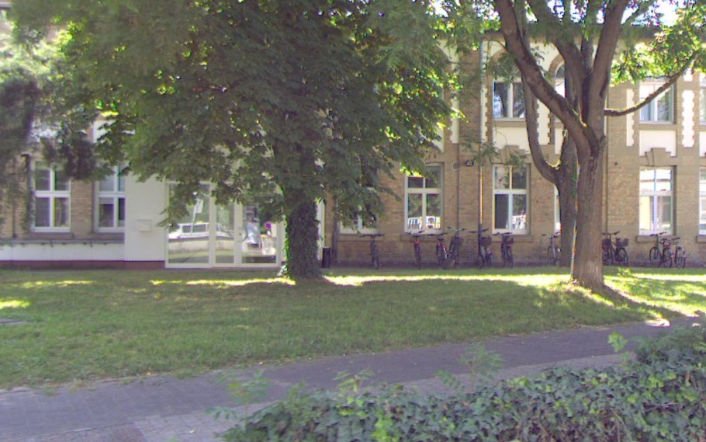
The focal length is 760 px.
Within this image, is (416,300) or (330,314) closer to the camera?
(330,314)

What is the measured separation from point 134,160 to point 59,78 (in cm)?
704

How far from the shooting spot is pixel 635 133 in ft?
81.3

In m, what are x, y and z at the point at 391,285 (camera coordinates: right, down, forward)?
(0.69, 1.08, 13.31)

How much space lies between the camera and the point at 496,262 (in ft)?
66.0

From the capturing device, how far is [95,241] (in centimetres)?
2349

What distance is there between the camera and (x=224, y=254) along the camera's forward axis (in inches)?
987

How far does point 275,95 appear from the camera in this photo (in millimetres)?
11962

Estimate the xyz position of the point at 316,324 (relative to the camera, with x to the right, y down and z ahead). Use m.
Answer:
(-0.40, 1.16, 9.07)

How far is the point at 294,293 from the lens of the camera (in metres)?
12.6

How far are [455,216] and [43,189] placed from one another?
13.1 metres

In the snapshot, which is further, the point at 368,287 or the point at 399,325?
the point at 368,287

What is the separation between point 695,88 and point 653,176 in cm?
332

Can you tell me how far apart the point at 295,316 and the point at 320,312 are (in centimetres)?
53

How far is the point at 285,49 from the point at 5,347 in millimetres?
6922

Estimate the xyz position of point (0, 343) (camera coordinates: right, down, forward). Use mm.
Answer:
(-3444, 1169, 8114)

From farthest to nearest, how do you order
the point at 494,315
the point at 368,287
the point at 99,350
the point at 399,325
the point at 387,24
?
1. the point at 368,287
2. the point at 494,315
3. the point at 399,325
4. the point at 99,350
5. the point at 387,24

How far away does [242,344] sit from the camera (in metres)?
7.87

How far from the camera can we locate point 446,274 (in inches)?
614

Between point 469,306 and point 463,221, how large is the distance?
47.6 ft

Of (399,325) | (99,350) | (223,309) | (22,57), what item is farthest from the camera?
(22,57)

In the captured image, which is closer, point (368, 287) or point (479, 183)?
point (368, 287)

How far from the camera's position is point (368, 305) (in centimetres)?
1066
